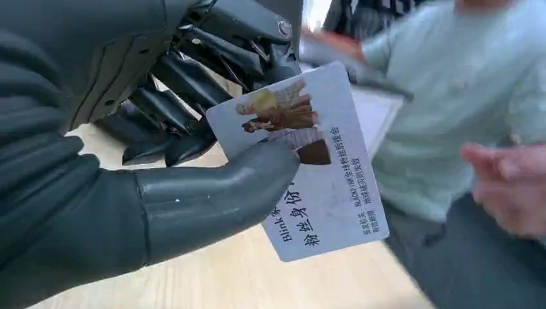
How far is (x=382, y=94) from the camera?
1.580ft

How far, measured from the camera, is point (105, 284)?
0.327m
